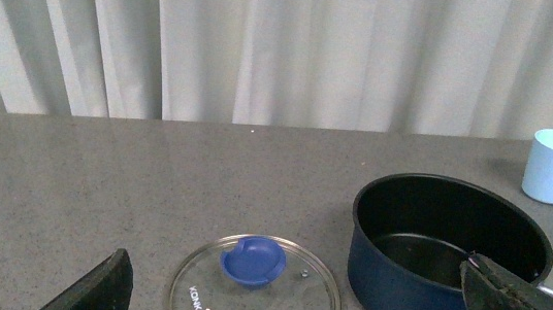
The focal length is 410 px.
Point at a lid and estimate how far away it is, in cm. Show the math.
Position in the image: (254, 302)
Edge pixels: (166, 304), (339, 304)
Apparent span = 339 - 166 = 173 px
Real span ~ 16.6 cm
Depth = focal length * real span / apparent span = 410 * 16.6 / 173 = 39.3 cm
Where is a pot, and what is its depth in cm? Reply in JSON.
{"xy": [419, 222], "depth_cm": 47.2}
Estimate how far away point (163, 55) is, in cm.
67.7
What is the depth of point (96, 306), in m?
0.082
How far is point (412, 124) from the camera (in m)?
0.740
